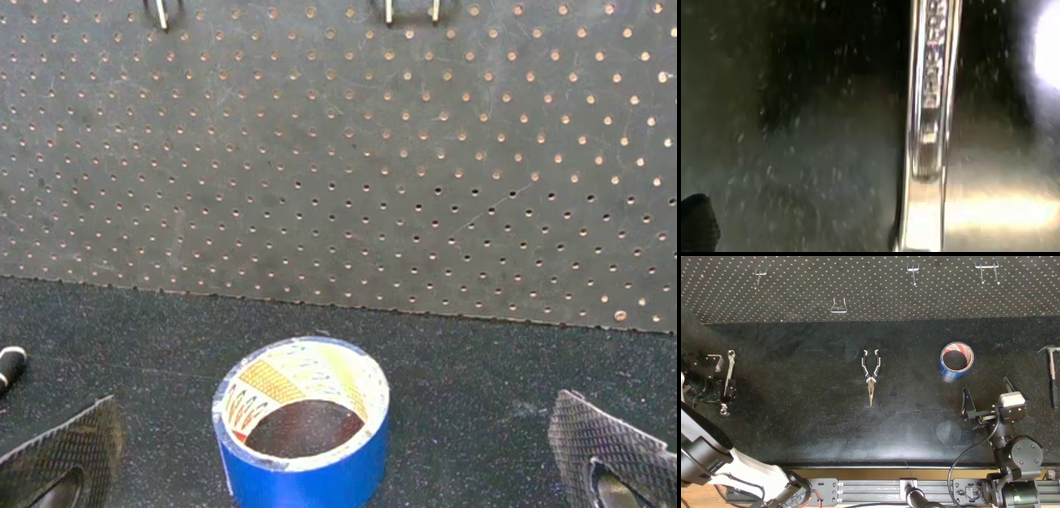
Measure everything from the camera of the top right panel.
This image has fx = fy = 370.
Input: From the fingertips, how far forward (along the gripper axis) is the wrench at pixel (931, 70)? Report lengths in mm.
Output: Approximately 20 millimeters.
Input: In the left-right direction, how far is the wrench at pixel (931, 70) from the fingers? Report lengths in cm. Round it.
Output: Close to 1 centimeter right.
